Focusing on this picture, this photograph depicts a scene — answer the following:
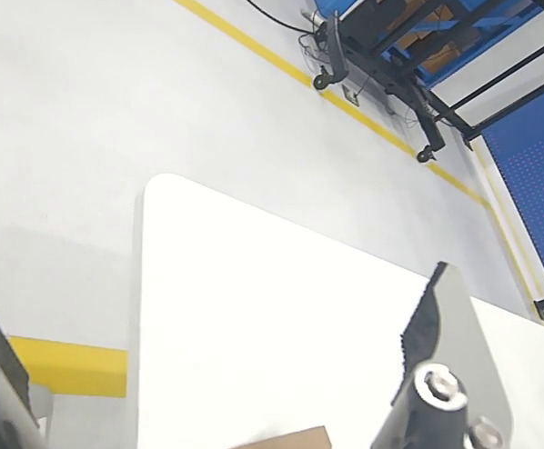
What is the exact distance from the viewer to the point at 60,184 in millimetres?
964

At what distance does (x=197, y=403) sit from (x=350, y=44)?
238.9cm

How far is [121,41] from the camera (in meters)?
1.358

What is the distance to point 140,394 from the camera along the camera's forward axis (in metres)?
0.238

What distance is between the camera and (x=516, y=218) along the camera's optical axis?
351.8cm

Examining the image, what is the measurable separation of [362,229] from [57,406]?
4.756 ft

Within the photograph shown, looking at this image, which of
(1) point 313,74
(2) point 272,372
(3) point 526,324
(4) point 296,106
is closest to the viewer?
(2) point 272,372

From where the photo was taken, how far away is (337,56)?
223.8 centimetres

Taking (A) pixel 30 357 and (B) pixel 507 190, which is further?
(B) pixel 507 190

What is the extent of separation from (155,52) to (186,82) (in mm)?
141

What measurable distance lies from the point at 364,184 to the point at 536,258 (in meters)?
1.932

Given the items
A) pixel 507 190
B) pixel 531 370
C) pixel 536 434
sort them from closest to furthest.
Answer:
1. pixel 536 434
2. pixel 531 370
3. pixel 507 190

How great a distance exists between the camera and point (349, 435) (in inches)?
13.89

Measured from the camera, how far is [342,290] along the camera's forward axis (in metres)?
0.436

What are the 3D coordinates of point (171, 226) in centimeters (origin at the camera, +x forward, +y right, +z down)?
(31.0, -7.2, 0.2)

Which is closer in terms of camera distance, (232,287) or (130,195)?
(232,287)

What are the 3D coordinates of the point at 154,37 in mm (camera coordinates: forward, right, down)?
(1494, -407, -650)

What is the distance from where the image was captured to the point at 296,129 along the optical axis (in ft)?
6.278

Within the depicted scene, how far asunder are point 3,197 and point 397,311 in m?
0.799

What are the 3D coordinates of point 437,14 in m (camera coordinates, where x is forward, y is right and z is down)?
(2.783, 0.986, -1.257)

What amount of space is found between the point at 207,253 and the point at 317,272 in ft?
0.435

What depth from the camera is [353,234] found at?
6.076 feet
